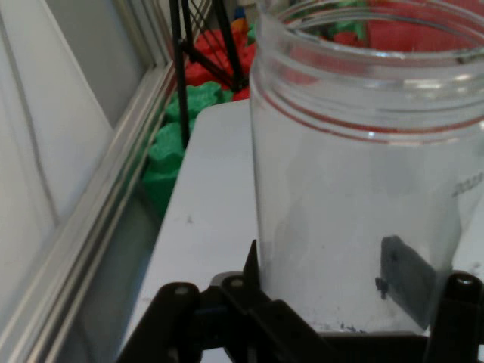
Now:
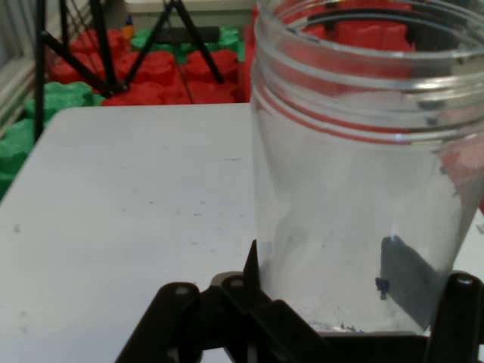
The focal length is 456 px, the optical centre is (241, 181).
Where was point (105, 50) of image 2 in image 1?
[230, 45]
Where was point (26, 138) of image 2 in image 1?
[174, 140]
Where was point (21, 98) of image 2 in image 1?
[162, 105]
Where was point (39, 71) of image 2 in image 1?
[180, 76]
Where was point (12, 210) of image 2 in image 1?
[181, 204]
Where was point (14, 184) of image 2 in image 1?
[178, 182]
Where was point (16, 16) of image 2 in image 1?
[146, 29]
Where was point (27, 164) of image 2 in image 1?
[184, 162]
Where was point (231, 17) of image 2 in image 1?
out of view
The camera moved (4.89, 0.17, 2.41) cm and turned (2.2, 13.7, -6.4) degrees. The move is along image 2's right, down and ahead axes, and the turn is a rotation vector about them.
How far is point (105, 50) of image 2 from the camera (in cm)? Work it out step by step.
Same point in image 1: (230, 45)
Lens distortion: small
Corrected for the turn = (230, 45) rotated by (-2.2, -13.7, 6.4) degrees = (134, 53)
Shift in x = 134 − 105 = 29 px
Pixels from centre = 134 − 241 = -107 px
Depth = (focal length × move right − pixels from centre × move ahead) / shift = (456 × 4.89 − (-107) × 2.41) / 29 = (2229.84 − (-257.87)) / 29 = 2487.71 / 29 = 85.8 cm
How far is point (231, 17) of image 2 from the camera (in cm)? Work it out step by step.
Same point in image 1: out of view, so can't triangulate
Depth by eye ≈ 124.6 cm
